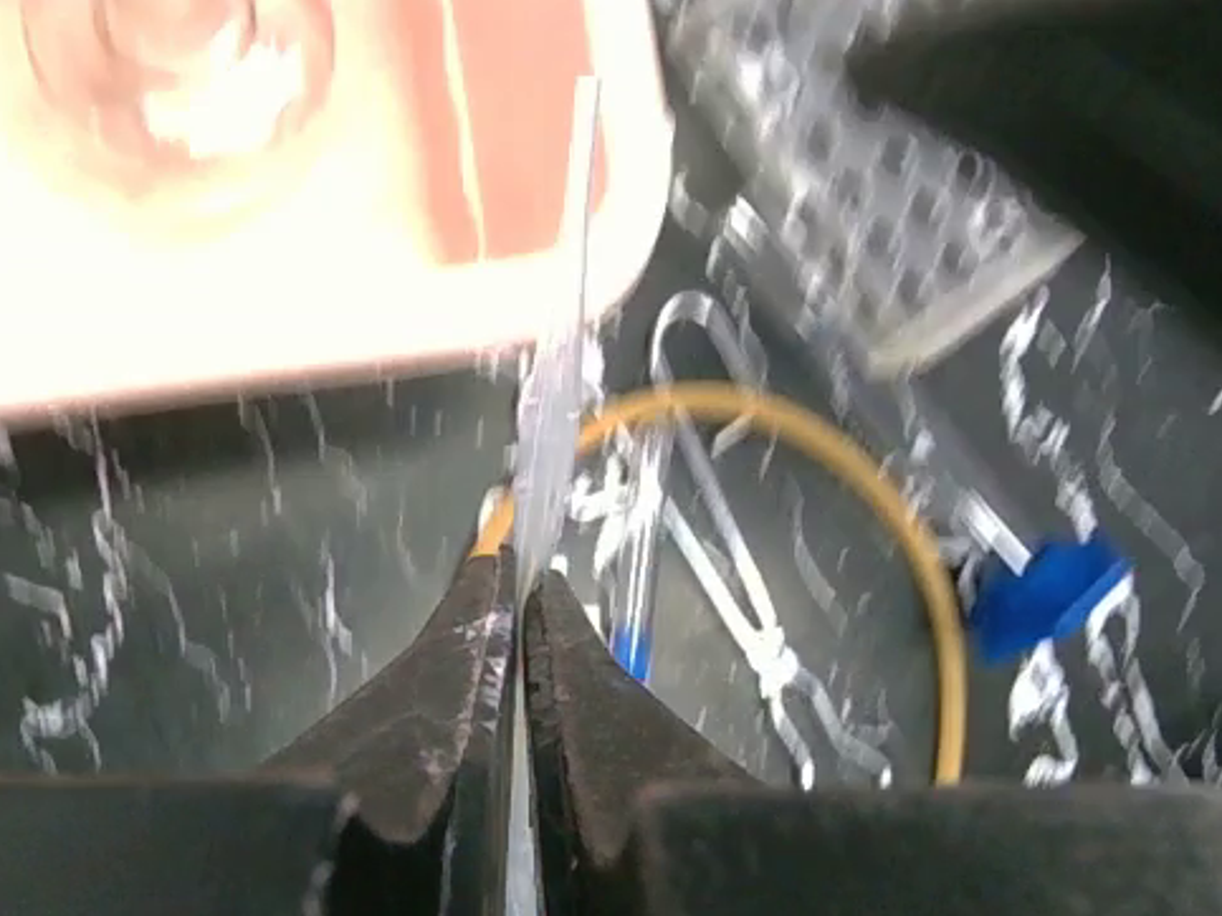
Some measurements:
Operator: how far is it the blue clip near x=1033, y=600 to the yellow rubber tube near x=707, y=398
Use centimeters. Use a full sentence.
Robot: The direct distance between the blue clip near x=1033, y=600 and the yellow rubber tube near x=707, y=398 works out to 11.8 centimeters.
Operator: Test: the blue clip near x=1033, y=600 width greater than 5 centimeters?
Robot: No
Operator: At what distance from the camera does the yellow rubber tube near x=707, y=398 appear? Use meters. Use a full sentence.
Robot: Seen from the camera, the yellow rubber tube near x=707, y=398 lies at a depth of 0.352 meters.
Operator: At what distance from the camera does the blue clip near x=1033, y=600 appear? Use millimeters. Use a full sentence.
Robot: The blue clip near x=1033, y=600 lies at roughly 337 millimeters from the camera.
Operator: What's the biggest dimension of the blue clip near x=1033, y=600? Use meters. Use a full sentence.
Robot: From one end to the other, the blue clip near x=1033, y=600 is roughly 0.051 meters.
